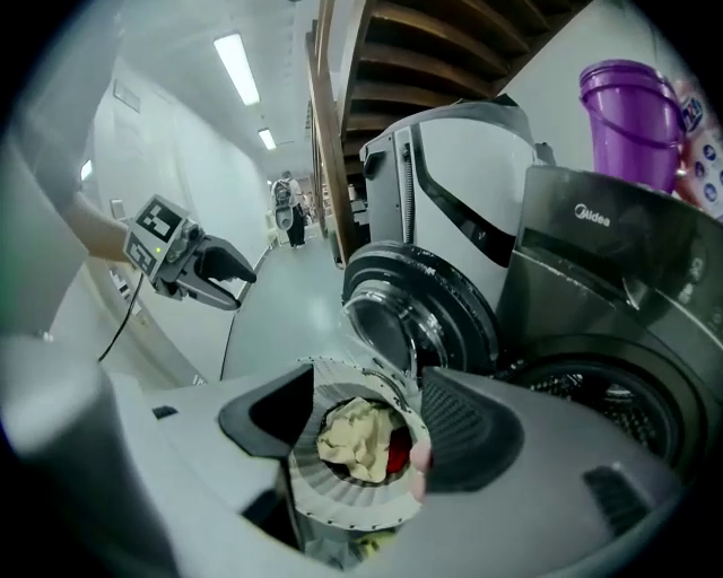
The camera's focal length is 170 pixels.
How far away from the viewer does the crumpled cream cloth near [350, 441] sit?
43.5 centimetres

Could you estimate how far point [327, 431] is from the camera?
48.2 centimetres

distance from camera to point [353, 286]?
46.5 centimetres

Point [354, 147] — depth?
121.8 centimetres

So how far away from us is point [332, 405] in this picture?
58.5 centimetres

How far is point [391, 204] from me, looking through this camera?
62.7 centimetres

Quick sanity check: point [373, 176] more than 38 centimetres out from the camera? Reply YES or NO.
YES

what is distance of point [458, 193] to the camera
40.5 centimetres

